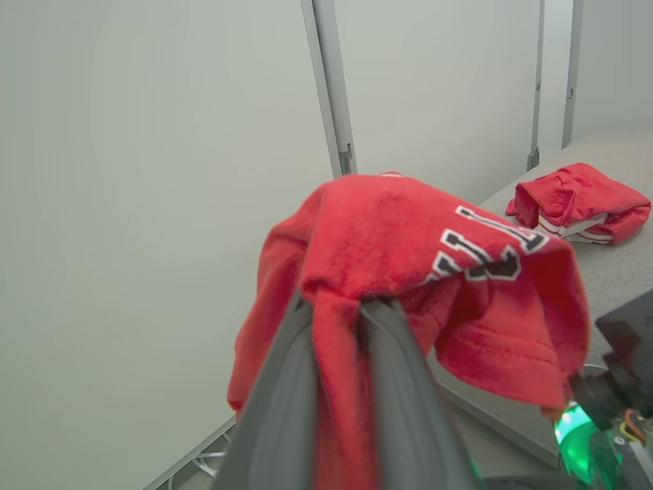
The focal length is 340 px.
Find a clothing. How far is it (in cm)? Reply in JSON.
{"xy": [575, 205], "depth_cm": 41.6}
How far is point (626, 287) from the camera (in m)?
0.389
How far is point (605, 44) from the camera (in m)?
1.167
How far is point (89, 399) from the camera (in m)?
0.467
